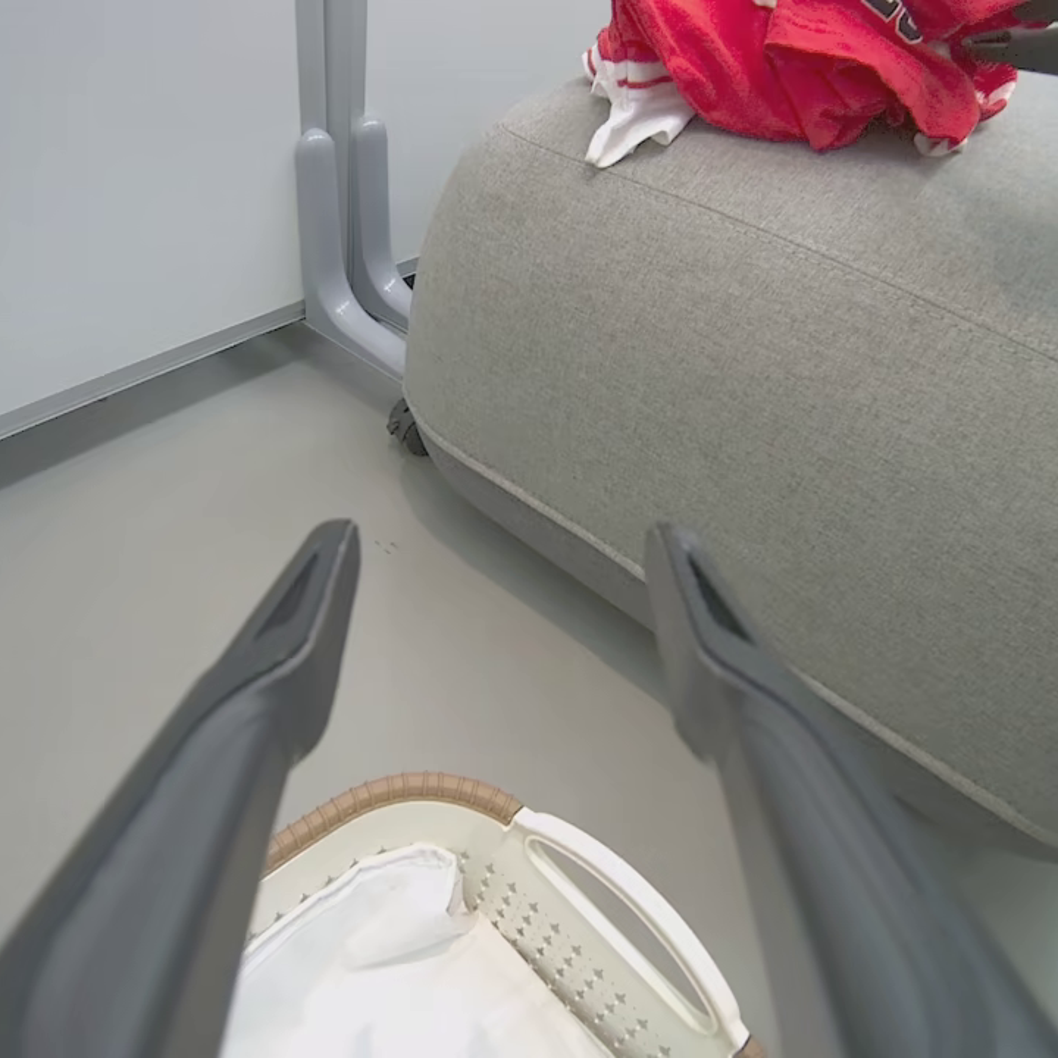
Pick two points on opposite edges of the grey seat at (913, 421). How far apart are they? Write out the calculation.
Real size ≈ 36.6 cm
Edge pixels: (913, 147), (913, 804)
Apparent size = 804 − 147 = 657 px
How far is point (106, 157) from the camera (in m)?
0.504
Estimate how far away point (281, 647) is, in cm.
7.9
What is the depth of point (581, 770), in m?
0.481
